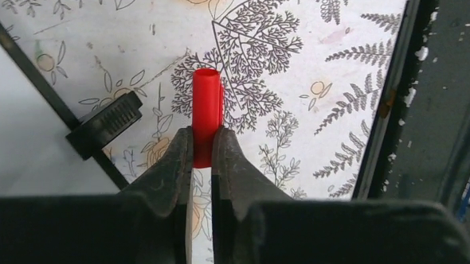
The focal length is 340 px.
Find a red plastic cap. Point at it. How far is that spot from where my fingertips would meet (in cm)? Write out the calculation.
Where the fingertips would meet: pixel (208, 138), depth ≈ 14.9 cm
Red plastic cap: pixel (208, 90), depth ≈ 13.3 cm
Ahead = object depth − fingertip depth = 13.3 − 14.9 = -1.6 cm
Right of the fingertips ≈ 0.0 cm
Down from the fingertips ≈ -2.0 cm
Total distance = √(ahead² + right² + down²) = √((-1.6)² + 0.0² + (-2.0)²) = 2.6 cm
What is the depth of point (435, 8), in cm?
17.8
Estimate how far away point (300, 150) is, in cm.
19.9
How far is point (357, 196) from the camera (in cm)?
21.6
